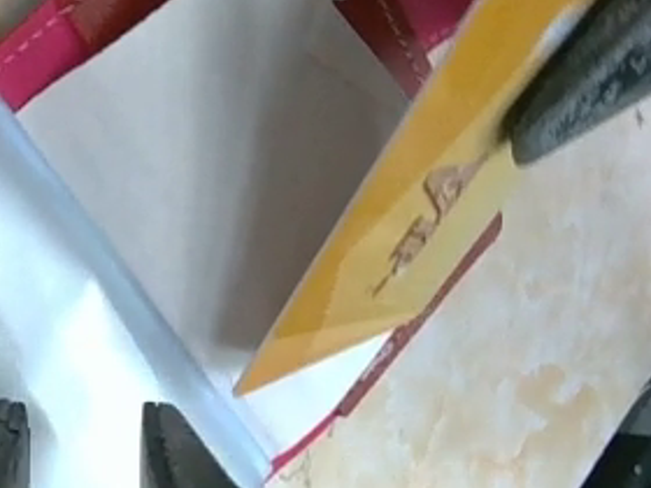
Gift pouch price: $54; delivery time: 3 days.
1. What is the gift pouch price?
$54
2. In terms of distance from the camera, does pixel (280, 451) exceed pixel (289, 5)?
yep
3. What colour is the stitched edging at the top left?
The stitched edging is pinkish red.
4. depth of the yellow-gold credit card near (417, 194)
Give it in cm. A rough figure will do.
17 cm
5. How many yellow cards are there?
One
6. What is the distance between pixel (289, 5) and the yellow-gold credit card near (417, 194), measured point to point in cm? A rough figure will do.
4 cm
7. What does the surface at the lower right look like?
Cream with tan, marble-like patches
